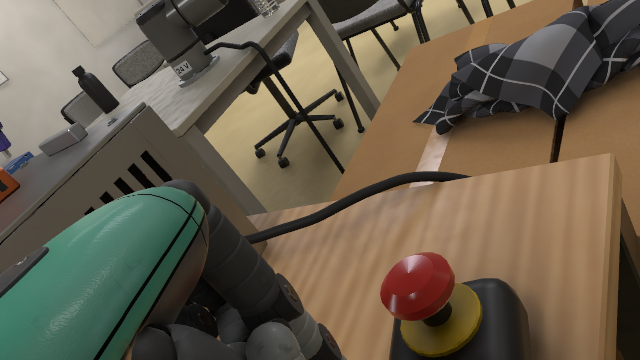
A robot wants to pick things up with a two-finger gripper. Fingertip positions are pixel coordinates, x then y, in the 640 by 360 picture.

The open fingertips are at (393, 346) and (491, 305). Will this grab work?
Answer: Yes

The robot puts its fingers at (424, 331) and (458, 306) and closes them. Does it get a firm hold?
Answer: No

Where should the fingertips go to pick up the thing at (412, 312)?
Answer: [[389, 352], [489, 282]]

